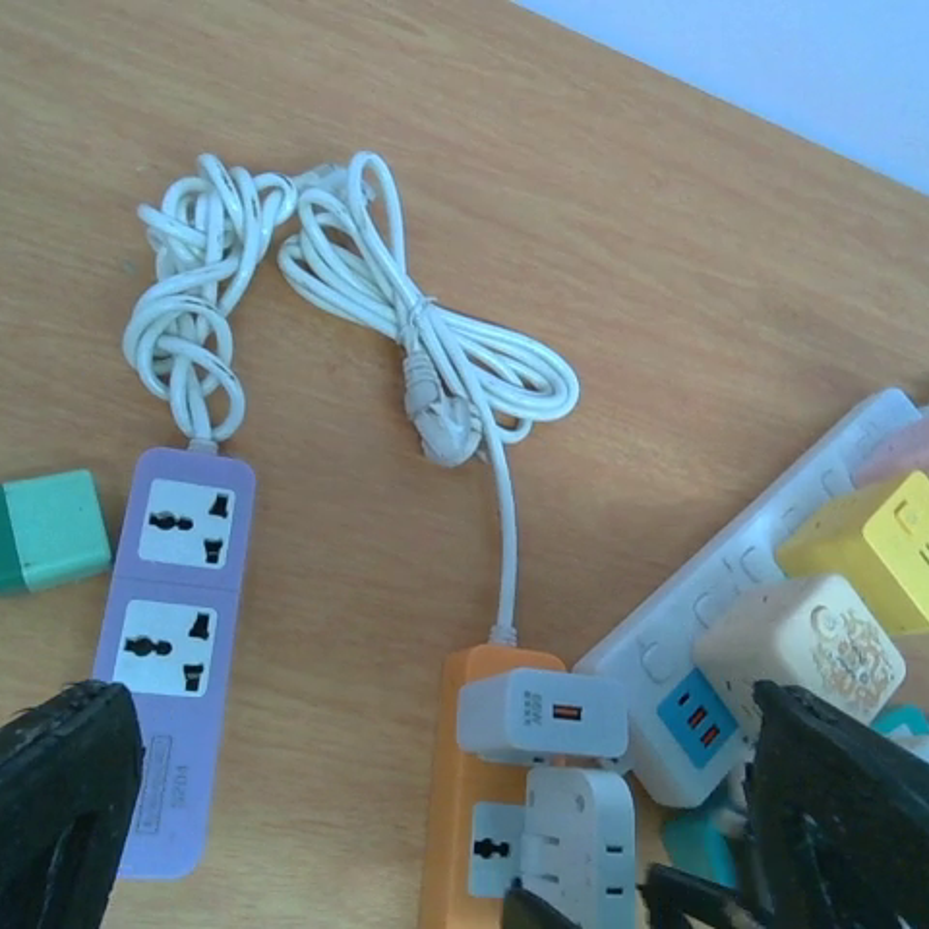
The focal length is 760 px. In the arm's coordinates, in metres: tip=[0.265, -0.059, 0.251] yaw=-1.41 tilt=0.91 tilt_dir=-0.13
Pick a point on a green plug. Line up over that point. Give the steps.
Green plug: pixel (39, 531)
Going straight down, the gripper lands at: (232, 759)
Error right in the picture ≈ -0.084 m
Error up in the picture ≈ 0.078 m
Picture right, in the arm's axes = (cos(yaw), sin(yaw)) = (cos(-1.41), sin(-1.41)) = (0.160, -0.987)
Picture up, in the arm's axes = (-sin(yaw), cos(yaw)) = (0.987, 0.160)
Move = error right · picture right + error up · picture up = -0.084 · (0.160, -0.987) + 0.078 · (0.987, 0.160) = (0.064, 0.095) m
New position = tip + move = (0.265, -0.059) + (0.064, 0.095) = (0.329, 0.036) m
Length of the move = √(0.064² + 0.095²) = 0.115 m
Lined up already (within 0.02 m)? 0.115 ≥ 0.02, so no
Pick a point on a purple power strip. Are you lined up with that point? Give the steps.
Purple power strip: pixel (173, 608)
Going straight down, the gripper lands at: (232, 759)
Error right in the picture ≈ -0.031 m
Error up in the picture ≈ 0.053 m
Picture right, in the arm's axes = (cos(yaw), sin(yaw)) = (cos(-1.41), sin(-1.41)) = (0.160, -0.987)
Picture up, in the arm's axes = (-sin(yaw), cos(yaw)) = (0.987, 0.160)
Move = error right · picture right + error up · picture up = -0.031 · (0.160, -0.987) + 0.053 · (0.987, 0.160) = (0.047, 0.039) m
New position = tip + move = (0.265, -0.059) + (0.047, 0.039) = (0.312, -0.020) m
Length of the move = √(0.047² + 0.039²) = 0.061 m
Lined up (within 0.02 m)? 0.061 ≥ 0.02, so no
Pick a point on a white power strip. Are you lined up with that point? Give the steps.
White power strip: pixel (680, 755)
Going straight down, the gripper lands at: (232, 759)
Error right in the picture ≈ 0.193 m
Error up in the picture ≈ 0.006 m
Picture right, in the arm's axes = (cos(yaw), sin(yaw)) = (cos(-1.41), sin(-1.41)) = (0.160, -0.987)
Picture up, in the arm's axes = (-sin(yaw), cos(yaw)) = (0.987, 0.160)
Move = error right · picture right + error up · picture up = 0.193 · (0.160, -0.987) + 0.006 · (0.987, 0.160) = (0.037, -0.190) m
New position = tip + move = (0.265, -0.059) + (0.037, -0.190) = (0.302, -0.249) m
Length of the move = √(0.037² + (-0.190)²) = 0.194 m
Lined up (within 0.02 m)? 0.194 ≥ 0.02, so no
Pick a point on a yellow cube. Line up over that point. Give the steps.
Yellow cube: pixel (895, 537)
Going straight down, the gripper lands at: (232, 759)
Error right in the picture ≈ 0.280 m
Error up in the picture ≈ 0.101 m
Picture right, in the arm's axes = (cos(yaw), sin(yaw)) = (cos(-1.41), sin(-1.41)) = (0.160, -0.987)
Picture up, in the arm's axes = (-sin(yaw), cos(yaw)) = (0.987, 0.160)
Move = error right · picture right + error up · picture up = 0.280 · (0.160, -0.987) + 0.101 · (0.987, 0.160) = (0.144, -0.260) m
New position = tip + move = (0.265, -0.059) + (0.144, -0.260) = (0.409, -0.319) m
Length of the move = √(0.144² + (-0.260)²) = 0.297 m
Lined up already (within 0.02 m)? 0.297 ≥ 0.02, so no
